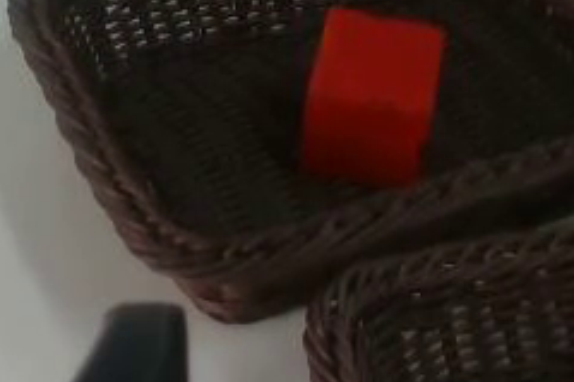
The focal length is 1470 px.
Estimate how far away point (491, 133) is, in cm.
62.3
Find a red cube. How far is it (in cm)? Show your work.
Position in the image: (371, 97)
Opposite edges: (355, 181), (386, 18)
Size in pixels = √((386 − 355)² + (181 − 18)²) = 166 px
Real size ≈ 6.7 cm
Distance from the camera = focal length × real size / size in pixels = 1470 × 6.7 / 166 = 59.3 cm
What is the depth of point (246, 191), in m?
0.59
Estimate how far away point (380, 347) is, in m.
0.50
